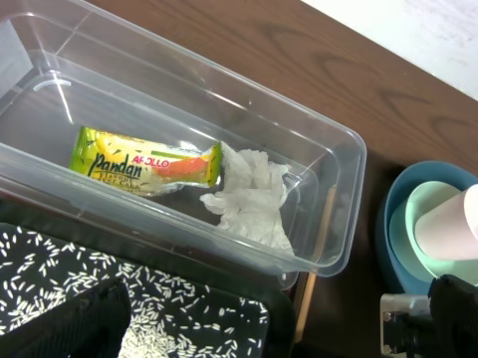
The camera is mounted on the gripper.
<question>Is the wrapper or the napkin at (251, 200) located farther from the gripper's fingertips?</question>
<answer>The wrapper.</answer>
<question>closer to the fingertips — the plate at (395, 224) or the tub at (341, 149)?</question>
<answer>The tub.</answer>
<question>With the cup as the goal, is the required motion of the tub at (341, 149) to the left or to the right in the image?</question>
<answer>Right.</answer>
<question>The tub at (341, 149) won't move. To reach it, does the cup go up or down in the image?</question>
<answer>Up.</answer>
